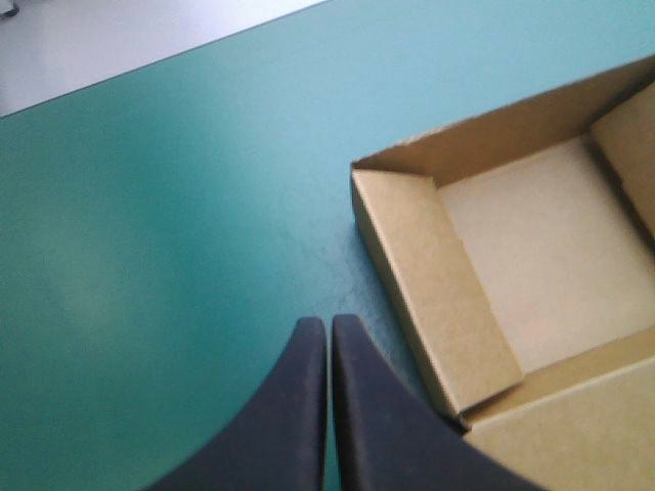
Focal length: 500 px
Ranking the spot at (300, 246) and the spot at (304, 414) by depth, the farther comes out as the spot at (300, 246).
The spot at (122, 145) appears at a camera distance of forty-nine centimetres.
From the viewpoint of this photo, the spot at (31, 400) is forty-four centimetres away.
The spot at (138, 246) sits forty-six centimetres from the camera.
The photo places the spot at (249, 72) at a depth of fifty-one centimetres.
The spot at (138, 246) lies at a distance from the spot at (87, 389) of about thirteen centimetres.
